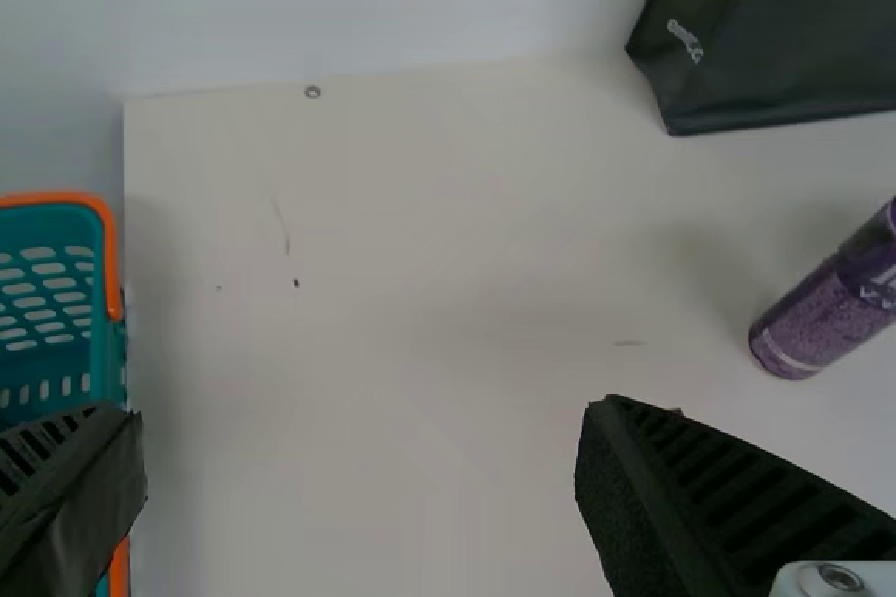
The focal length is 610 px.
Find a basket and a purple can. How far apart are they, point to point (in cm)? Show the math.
Basket: pixel (16, 305), depth ~ 51.4 cm
Purple can: pixel (842, 302), depth ~ 36.7 cm
Difference in the image plane ~ 60.4 cm
Depth difference = 51.4 - 36.7 = 14.7 cm
Distance = sqrt(difference in the image plane**2 + depth difference**2) = sqrt(60.4**2 + 14.7**2) = 62.2 cm
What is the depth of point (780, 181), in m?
0.529
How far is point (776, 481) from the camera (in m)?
0.086
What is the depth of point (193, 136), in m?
0.524
